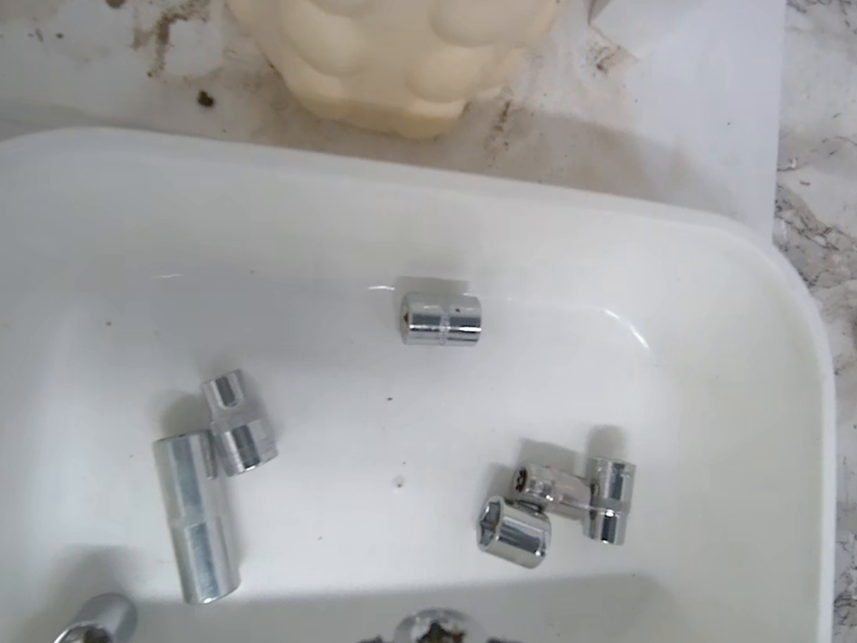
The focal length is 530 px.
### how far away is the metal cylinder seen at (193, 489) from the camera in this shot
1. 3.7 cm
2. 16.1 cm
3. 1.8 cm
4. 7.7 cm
2.

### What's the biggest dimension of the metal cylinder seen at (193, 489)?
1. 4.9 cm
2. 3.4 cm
1.

